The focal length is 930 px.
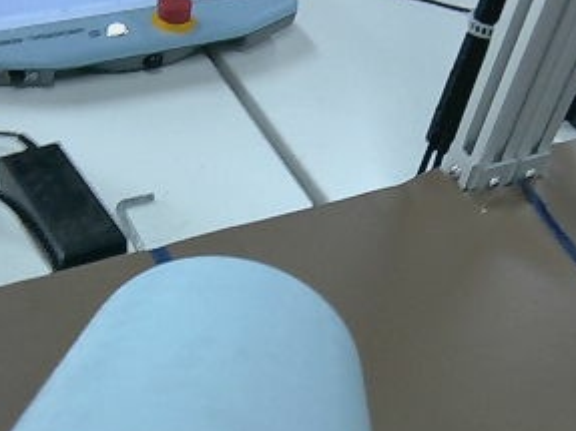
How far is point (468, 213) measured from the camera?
1.961ft

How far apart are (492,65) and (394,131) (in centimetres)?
23.3

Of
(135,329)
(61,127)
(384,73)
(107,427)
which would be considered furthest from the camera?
(384,73)

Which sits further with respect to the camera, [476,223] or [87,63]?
[87,63]

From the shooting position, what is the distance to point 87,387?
13.9 centimetres

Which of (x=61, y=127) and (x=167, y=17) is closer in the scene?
(x=61, y=127)

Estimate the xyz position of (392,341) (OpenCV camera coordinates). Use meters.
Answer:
(0.058, 0.070, 0.509)

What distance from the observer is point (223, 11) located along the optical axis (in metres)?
0.814

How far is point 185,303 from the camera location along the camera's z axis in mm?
159

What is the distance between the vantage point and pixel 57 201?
24.27 inches

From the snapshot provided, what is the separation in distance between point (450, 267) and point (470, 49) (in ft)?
0.442

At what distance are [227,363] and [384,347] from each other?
14.64 inches

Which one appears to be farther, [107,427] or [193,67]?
[193,67]

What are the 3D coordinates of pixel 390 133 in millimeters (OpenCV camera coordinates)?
(86, -69, 783)

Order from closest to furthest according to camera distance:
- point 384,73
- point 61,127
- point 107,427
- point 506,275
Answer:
point 107,427, point 506,275, point 61,127, point 384,73

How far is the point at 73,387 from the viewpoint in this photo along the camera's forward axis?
14.1cm

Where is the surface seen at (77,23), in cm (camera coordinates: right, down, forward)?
(-17.0, -15.5, 76.8)

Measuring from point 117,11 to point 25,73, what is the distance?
101 millimetres

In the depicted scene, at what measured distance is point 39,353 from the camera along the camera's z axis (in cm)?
46.5

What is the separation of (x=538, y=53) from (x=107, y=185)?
1.032ft

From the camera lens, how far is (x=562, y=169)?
650 millimetres

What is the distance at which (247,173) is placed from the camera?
71.2 centimetres

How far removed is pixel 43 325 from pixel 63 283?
30 mm
